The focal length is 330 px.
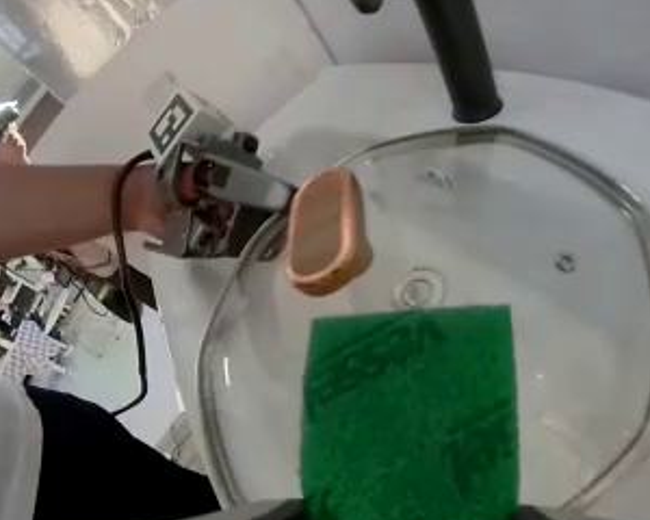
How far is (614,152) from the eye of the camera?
167mm

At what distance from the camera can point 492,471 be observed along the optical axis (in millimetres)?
65

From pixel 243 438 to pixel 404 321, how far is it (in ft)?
0.57

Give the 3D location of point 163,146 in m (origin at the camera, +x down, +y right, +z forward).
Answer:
(-0.114, -0.159, 0.326)

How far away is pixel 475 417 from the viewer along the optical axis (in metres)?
0.07

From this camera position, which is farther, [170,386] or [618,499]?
[170,386]

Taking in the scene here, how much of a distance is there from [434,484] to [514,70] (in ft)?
1.15

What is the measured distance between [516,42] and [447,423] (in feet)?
1.10

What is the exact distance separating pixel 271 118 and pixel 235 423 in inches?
18.66

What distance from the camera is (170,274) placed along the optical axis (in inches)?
15.86

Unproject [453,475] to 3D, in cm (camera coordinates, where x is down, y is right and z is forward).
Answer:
(5.6, 3.2, 6.9)

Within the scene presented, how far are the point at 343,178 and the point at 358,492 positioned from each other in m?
0.14

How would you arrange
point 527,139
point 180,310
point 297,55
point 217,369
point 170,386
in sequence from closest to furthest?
point 527,139
point 217,369
point 180,310
point 297,55
point 170,386

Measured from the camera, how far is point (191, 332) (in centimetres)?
30.4

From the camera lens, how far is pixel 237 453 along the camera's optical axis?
0.20 meters

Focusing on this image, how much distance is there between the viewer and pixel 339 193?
161 mm

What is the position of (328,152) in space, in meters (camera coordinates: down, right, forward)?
(-0.123, 0.001, 0.387)

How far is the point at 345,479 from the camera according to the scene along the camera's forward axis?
78 mm

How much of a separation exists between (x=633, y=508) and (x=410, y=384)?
0.403ft

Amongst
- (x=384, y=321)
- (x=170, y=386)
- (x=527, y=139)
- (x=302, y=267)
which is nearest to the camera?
(x=384, y=321)

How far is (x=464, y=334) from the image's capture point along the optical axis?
84 mm

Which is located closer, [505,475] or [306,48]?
[505,475]

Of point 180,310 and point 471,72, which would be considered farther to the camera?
point 180,310
